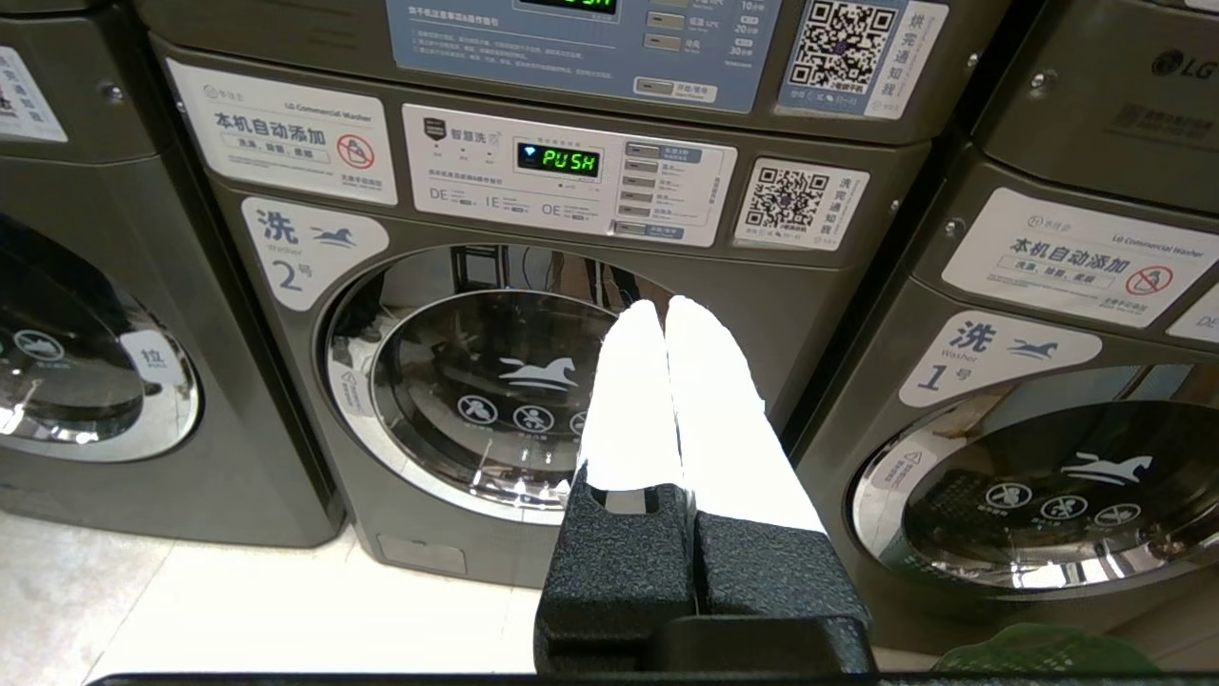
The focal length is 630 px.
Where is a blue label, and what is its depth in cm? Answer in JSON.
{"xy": [658, 53], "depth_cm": 45.6}
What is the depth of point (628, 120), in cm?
49.7
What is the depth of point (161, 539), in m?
1.191
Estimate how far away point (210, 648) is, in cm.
107.5
